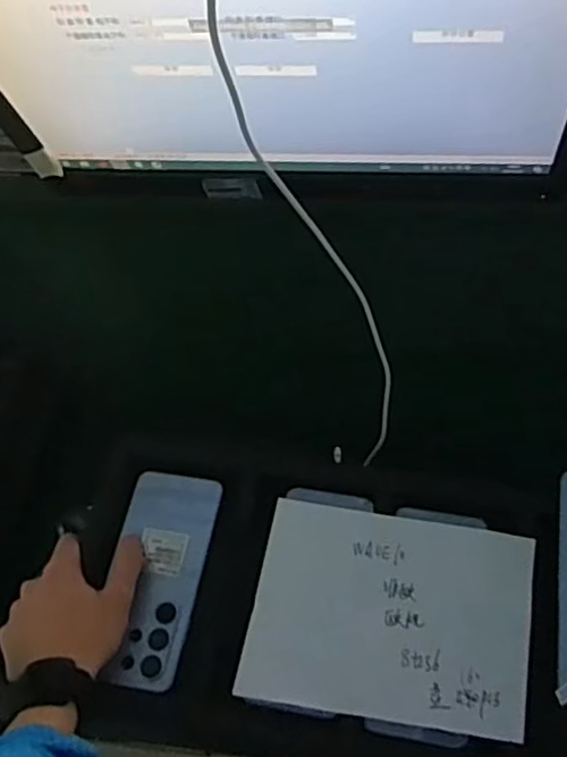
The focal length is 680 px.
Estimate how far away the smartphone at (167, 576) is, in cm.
55.0
